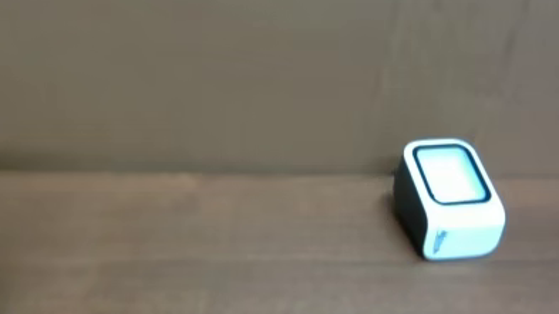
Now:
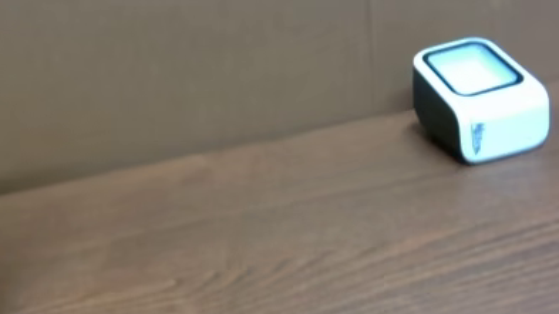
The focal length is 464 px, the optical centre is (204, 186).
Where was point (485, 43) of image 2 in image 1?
[468, 149]
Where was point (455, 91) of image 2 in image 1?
[432, 195]
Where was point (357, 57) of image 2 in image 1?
[356, 123]
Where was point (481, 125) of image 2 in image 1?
[445, 233]
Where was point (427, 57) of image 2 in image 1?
[416, 150]
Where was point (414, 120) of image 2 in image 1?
[389, 191]
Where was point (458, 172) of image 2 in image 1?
[415, 265]
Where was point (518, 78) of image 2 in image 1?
[486, 196]
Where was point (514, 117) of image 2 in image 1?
[473, 230]
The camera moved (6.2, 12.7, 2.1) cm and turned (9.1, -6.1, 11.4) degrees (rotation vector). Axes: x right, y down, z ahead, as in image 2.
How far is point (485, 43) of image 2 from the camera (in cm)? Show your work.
Match in image 1: (468, 149)
Lens distortion: small
Without the rotation = (468, 149) rotated by (-9.1, 6.1, -11.4) degrees = (528, 163)
Shift in y = 163 − 43 = 120 px
Pixels from centre = 163 − 186 = -23 px
Depth = (focal length × move down − pixels from centre × move ahead) ÷ shift = (464 × 12.7 − (-23) × 2.1) ÷ 120 = (5892.8 − (-48.3)) ÷ 120 = 5941.1 ÷ 120 = 49.5 cm
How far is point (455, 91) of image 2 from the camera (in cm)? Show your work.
Match in image 1: (432, 195)
Lens distortion: small
Without the rotation = (432, 195) rotated by (-9.1, 6.1, -11.4) degrees = (504, 218)
Shift in y = 218 − 91 = 127 px
Pixels from centre = 218 − 186 = 32 px
Depth = (focal length × move down − pixels from centre × move ahead) ÷ shift = (464 × 12.7 − 32 × 2.1) ÷ 127 = (5892.8 − 67.2) ÷ 127 = 5825.6 ÷ 127 = 45.9 cm
